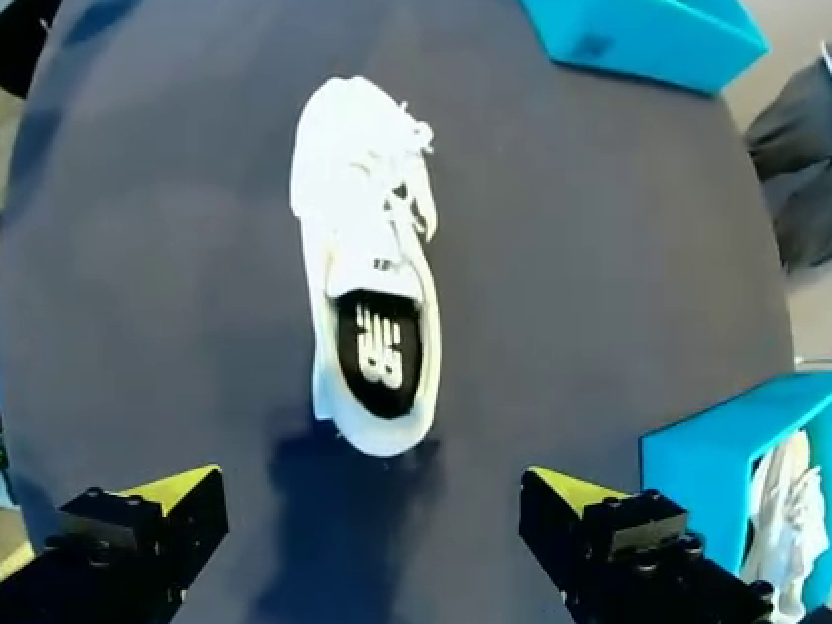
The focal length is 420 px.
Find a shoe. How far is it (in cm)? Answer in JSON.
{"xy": [361, 201], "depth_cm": 25.1}
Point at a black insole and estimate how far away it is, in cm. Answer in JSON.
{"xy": [379, 329], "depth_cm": 29.4}
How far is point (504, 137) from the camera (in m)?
0.356
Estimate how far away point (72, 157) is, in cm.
33.4
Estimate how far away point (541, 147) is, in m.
0.358
